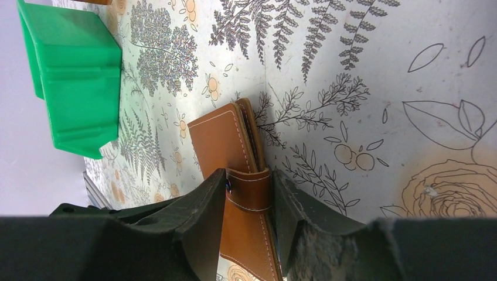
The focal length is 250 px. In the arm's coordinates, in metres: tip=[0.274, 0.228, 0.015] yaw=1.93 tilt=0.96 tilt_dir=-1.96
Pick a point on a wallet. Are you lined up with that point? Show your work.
Wallet: pixel (227, 143)
Spot straight below the gripper: (249, 174)
Offset right in the image ≈ -0.011 m
Offset up in the image ≈ 0.018 m
Image right, in the arm's axes = (cos(yaw), sin(yaw)) = (cos(1.93), sin(1.93)) = (-0.352, 0.936)
Image up, in the arm's axes = (-sin(yaw), cos(yaw)) = (-0.936, -0.352)
Move = offset right · image right + offset up · image up = -0.011 · (-0.352, 0.936) + 0.018 · (-0.936, -0.352) = (-0.013, -0.017) m
New position = tip + move = (0.274, 0.228) + (-0.013, -0.017) = (0.261, 0.211) m
Length of the move = √((-0.013)² + (-0.017)²) = 0.021 m
Lined up (within 0.02 m)? 0.021 ≥ 0.02, so no
